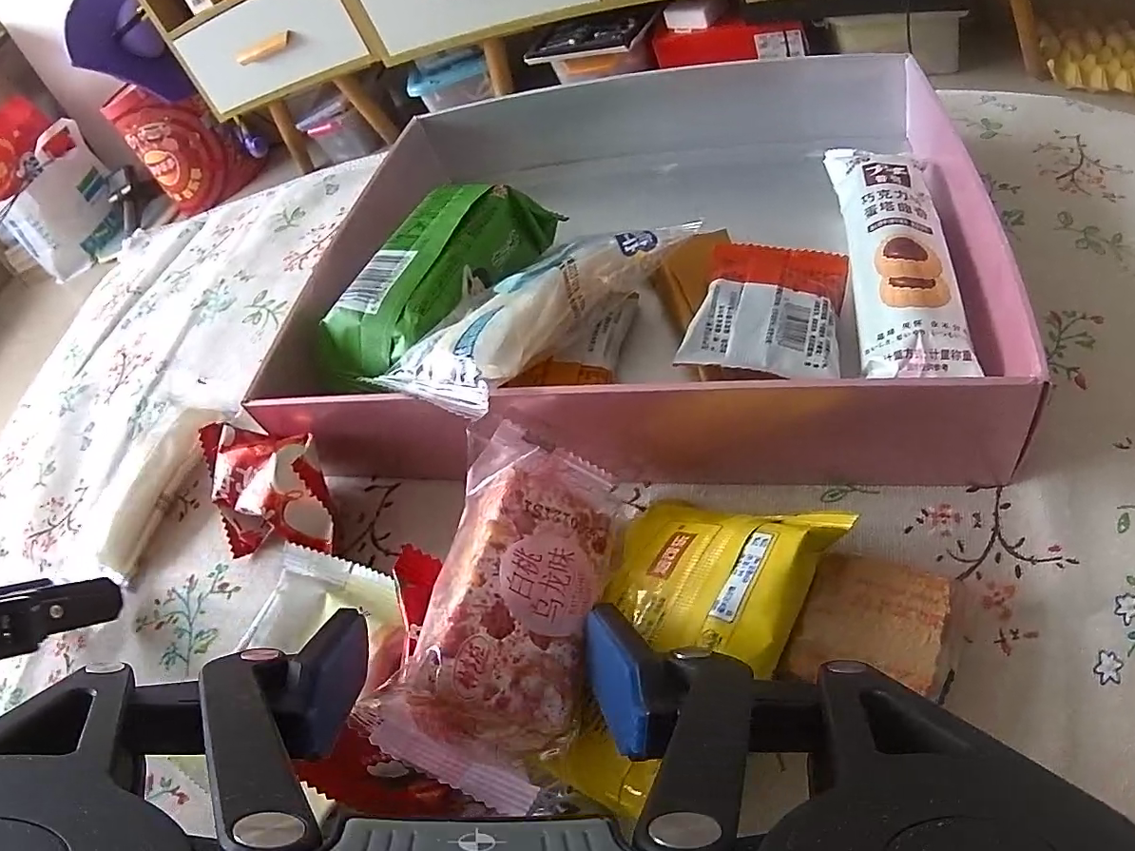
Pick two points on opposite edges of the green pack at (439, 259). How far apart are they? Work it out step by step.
Actual size ≈ 10.1 cm
Edge pixels: (319, 350), (525, 195)
Size in pixels = sqrt((525 - 319)^2 + (350 - 195)^2) = 258 px
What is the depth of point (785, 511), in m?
0.19
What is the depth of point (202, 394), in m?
0.34
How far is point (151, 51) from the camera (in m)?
1.12
